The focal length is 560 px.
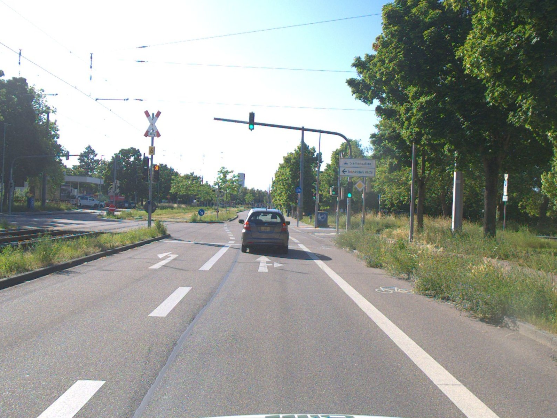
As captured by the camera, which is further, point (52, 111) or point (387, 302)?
point (52, 111)

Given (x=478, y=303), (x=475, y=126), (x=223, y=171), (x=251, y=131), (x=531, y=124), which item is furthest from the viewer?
(x=223, y=171)

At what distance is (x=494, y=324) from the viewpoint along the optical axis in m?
7.89

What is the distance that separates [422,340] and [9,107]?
6200 cm

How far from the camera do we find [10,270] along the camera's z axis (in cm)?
1134

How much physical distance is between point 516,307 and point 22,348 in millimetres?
6040

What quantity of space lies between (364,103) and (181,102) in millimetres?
10913

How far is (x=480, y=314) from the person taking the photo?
849 centimetres

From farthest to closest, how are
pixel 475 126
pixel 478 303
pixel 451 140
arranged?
1. pixel 451 140
2. pixel 475 126
3. pixel 478 303

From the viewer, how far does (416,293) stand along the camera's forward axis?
35.5 ft

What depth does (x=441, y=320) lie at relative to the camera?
8.12m

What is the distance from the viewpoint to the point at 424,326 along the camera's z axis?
25.2 ft

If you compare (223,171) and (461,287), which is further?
(223,171)

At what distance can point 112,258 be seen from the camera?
51.8ft

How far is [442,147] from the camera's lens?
22648 mm

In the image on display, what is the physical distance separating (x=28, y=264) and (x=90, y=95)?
46.0 feet

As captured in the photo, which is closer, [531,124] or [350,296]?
[350,296]

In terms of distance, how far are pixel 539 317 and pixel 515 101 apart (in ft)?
23.0

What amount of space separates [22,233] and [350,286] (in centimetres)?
2057

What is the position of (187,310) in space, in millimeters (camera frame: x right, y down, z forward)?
(-1381, 1452, 8491)

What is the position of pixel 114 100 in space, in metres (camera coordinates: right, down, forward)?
(-7.14, -4.47, 24.38)

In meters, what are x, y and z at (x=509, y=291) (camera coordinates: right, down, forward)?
(3.31, 1.13, 8.04)

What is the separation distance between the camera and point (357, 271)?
14490mm
